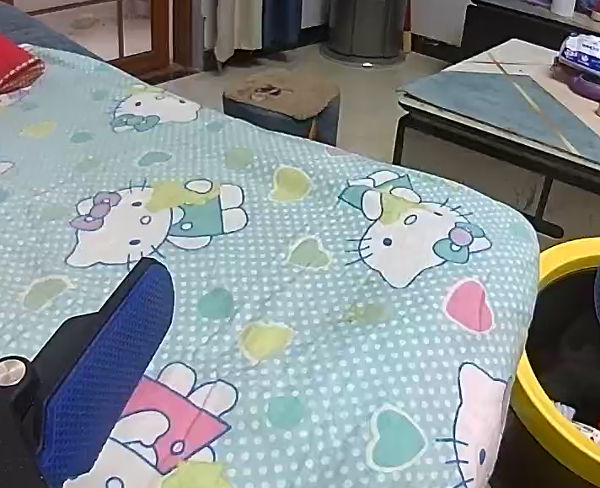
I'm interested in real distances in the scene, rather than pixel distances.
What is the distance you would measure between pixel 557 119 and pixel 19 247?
2.952 ft

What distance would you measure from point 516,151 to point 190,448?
77.6 cm

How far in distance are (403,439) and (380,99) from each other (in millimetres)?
1961

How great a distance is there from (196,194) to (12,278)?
0.486 ft

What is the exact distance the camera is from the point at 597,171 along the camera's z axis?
73.2 cm

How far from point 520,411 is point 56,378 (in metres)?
0.288

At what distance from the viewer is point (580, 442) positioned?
0.259 metres

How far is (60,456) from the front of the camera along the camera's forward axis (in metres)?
0.075

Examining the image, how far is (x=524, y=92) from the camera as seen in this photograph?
3.210 ft

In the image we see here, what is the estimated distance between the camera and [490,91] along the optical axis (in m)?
0.967

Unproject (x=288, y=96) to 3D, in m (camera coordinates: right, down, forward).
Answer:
(-0.035, -0.400, 1.380)

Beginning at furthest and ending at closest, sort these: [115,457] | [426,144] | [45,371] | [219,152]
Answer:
[426,144] > [219,152] > [115,457] > [45,371]

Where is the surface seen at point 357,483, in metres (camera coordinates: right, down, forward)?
(0.019, 0.096, 0.190)

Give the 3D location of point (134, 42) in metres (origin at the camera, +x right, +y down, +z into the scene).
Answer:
(-0.750, -0.837, 2.074)

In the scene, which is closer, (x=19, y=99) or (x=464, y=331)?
(x=464, y=331)

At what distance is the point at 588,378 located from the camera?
1.593 feet

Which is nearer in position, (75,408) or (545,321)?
(75,408)

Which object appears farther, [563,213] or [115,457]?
[563,213]

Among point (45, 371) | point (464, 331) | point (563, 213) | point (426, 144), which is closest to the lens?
point (45, 371)

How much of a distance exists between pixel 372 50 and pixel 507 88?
1.524 m

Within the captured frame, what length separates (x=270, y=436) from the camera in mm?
210

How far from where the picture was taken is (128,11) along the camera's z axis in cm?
197.4

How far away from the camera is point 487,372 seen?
0.246 metres
